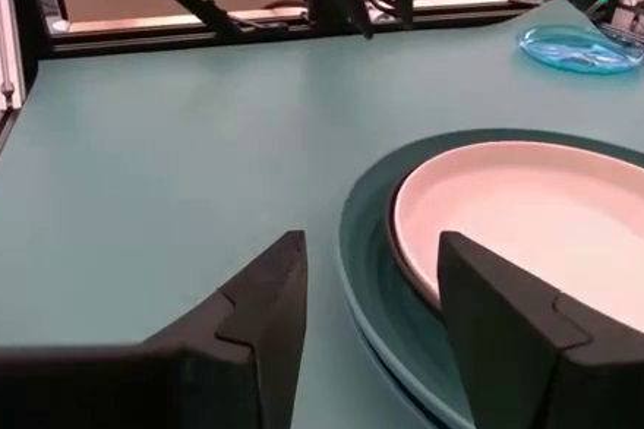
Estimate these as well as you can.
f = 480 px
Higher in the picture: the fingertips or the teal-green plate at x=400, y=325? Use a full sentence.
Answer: In the picture, the fingertips appear higher than the teal-green plate at x=400, y=325.
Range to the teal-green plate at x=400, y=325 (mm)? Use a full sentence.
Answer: From the viewpoint of this photo, the teal-green plate at x=400, y=325 is 212 millimeters away.
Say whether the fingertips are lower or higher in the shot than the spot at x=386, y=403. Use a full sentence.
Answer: In the shot, the fingertips appear higher than the spot at x=386, y=403.
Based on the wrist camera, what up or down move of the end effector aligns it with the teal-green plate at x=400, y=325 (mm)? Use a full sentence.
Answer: In end-effector coordinates, the vertical delta from the gripper's pointing axis to the teal-green plate at x=400, y=325 is 79 millimeters down.
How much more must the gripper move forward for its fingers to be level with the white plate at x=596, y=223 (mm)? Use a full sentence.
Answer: Counting only the direction the gripper points, the white plate at x=596, y=223 is ahead of the jaw tips by 183 millimeters.
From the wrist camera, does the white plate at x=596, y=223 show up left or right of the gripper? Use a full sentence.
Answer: Horizontally, the white plate at x=596, y=223 is offset from the gripper to the right.
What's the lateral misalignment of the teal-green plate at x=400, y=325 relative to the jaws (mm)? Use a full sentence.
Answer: The side-to-side move that centers the gripper on the teal-green plate at x=400, y=325 is 21 millimeters right.
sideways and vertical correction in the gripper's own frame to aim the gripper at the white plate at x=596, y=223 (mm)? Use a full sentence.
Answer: The sideways and vertical offset from the gripper's axis to the white plate at x=596, y=223 is 163 millimeters right and 77 millimeters down.
